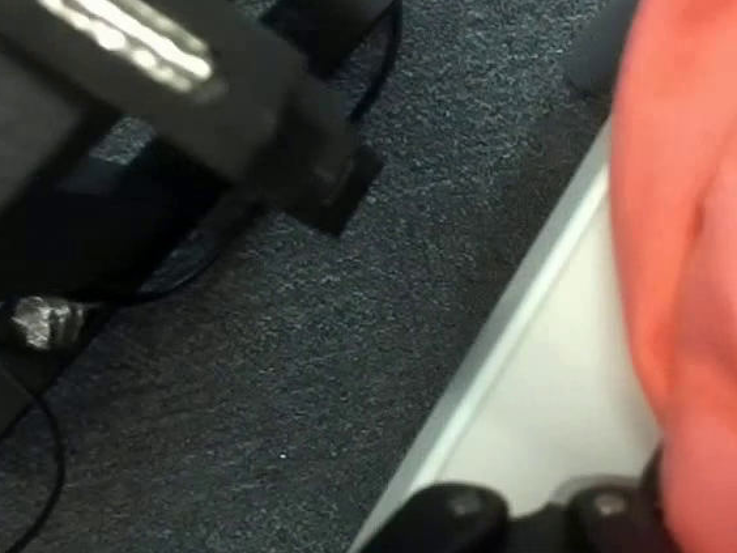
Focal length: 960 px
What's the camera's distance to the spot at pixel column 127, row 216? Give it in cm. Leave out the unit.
76.9
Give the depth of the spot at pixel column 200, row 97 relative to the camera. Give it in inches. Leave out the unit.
4.7
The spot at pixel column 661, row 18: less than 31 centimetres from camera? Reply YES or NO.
YES
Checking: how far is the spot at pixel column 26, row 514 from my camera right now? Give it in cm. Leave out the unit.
93.6
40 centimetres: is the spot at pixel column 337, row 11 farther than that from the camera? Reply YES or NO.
YES
